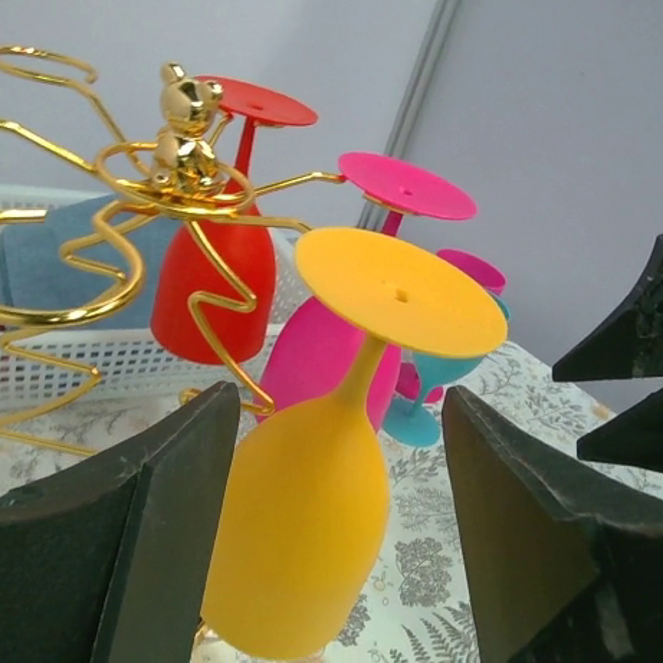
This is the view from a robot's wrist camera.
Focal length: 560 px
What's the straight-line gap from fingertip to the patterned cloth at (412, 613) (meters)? That's about 0.353 m.
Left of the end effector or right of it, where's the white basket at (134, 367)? Left, that's it.
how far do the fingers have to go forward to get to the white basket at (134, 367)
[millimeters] Approx. 202 mm.
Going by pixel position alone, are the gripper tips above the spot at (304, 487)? Yes.
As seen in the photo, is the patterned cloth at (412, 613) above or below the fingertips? The patterned cloth at (412, 613) appears below the fingertips in the photo.
